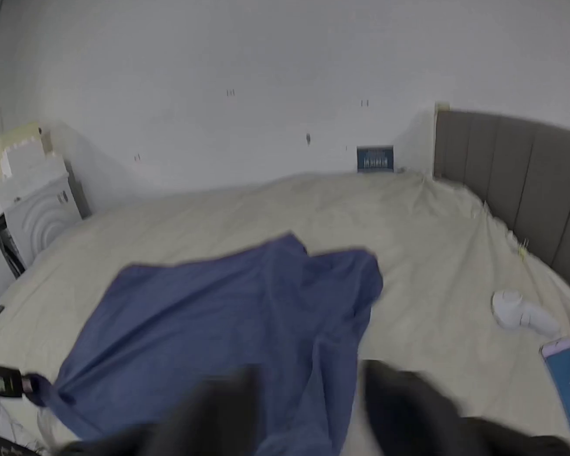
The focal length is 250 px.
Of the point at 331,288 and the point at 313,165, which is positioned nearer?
the point at 331,288

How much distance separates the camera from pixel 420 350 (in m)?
0.28

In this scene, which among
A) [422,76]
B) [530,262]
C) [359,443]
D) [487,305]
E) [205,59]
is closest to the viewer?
[359,443]

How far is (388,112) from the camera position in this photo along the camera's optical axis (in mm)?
1020

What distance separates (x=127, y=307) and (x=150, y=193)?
3.581ft

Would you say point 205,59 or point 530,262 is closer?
point 530,262

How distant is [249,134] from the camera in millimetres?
1165

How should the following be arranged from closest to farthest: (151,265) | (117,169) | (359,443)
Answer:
(359,443) → (151,265) → (117,169)

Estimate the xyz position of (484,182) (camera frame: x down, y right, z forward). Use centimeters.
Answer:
(-15.4, 58.1, 56.8)

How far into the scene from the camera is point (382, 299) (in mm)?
380

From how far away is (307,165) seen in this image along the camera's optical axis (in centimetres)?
119.8

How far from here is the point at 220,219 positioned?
80.9 cm

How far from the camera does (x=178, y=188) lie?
1342 mm

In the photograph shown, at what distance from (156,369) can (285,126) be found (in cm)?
109.0

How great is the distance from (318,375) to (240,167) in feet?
3.71

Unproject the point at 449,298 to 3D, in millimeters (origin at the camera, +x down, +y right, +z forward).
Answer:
(113, 272, 338)

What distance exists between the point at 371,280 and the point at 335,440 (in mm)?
261

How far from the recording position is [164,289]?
50.4cm

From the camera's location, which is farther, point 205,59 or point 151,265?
point 205,59

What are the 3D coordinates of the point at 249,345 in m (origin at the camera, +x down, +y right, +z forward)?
(0.178, -0.058, 0.351)

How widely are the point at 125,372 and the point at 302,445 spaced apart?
319mm

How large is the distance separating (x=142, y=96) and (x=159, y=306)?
1233 millimetres

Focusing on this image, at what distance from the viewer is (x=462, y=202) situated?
59.5cm
